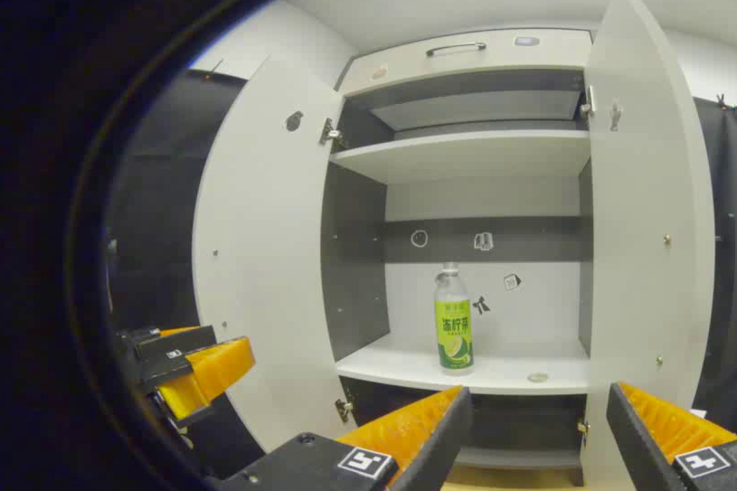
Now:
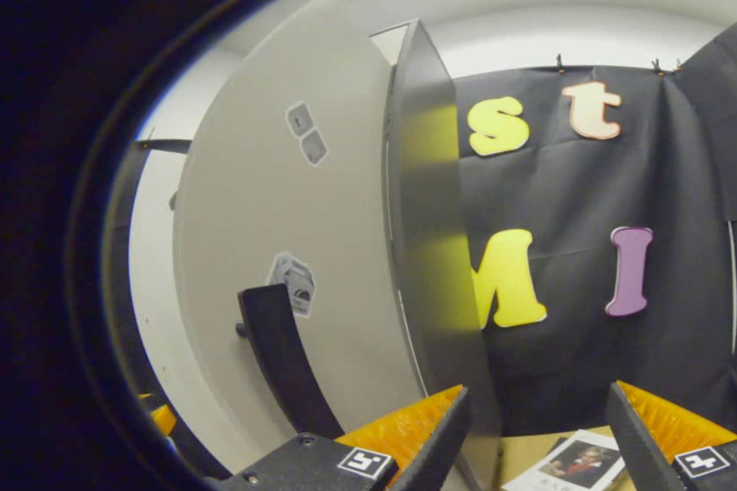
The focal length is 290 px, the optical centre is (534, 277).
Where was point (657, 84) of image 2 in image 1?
[721, 118]
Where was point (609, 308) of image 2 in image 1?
hidden
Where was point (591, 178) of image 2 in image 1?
hidden
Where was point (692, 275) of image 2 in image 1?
[733, 283]
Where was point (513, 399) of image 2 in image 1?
hidden
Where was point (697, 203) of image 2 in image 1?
out of view
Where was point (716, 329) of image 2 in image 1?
out of view
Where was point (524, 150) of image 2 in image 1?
hidden
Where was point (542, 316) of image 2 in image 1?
hidden
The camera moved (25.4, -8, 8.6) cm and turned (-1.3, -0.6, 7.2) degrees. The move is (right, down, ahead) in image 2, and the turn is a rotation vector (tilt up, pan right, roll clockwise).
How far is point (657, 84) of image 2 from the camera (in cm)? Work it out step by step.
Same point in image 1: (721, 118)
Lens distortion: too large to triangulate
Estimated depth: about 72.2 cm
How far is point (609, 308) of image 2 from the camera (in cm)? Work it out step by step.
Same point in image 1: hidden, so can't triangulate
Estimated depth: about 81.1 cm
